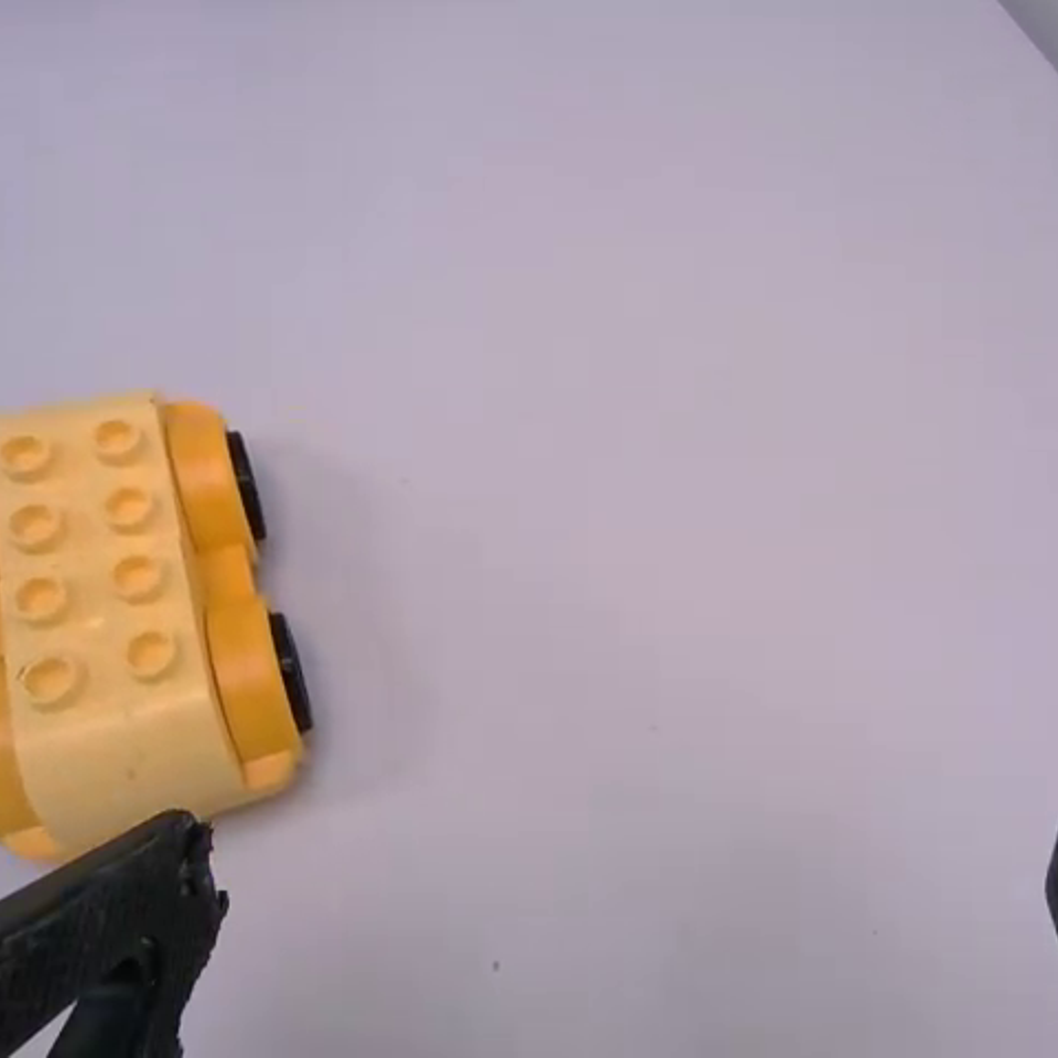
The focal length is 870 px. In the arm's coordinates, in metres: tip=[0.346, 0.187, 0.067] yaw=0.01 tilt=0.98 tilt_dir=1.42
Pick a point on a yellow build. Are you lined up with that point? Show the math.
Yellow build: at (135, 688)
Spot straight below the gripper: (525, 936)
Error right in the image ~ -0.076 m
Error up in the image ~ 0.036 m
Image right, in the arm's axes = (cos(yaw), sin(yaw)) = (cos(0.01), sin(0.01)) = (1.000, 0.010)
Image up, in the arm's axes = (-sin(yaw), cos(yaw)) = (-0.010, 1.000)
Move = error right * image right + error up * image up = -0.076 * (1.000, 0.010) + 0.036 * (-0.010, 1.000) = (-0.076, 0.035) m
Goal = tip + move = (0.346, 0.187) + (-0.076, 0.035) = (0.270, 0.222) m
Length of the move = sqrt((-0.076)**2 + 0.035**2) = 0.084 m
Lined up (within 0.02 m)? 0.084 >= 0.02, so no
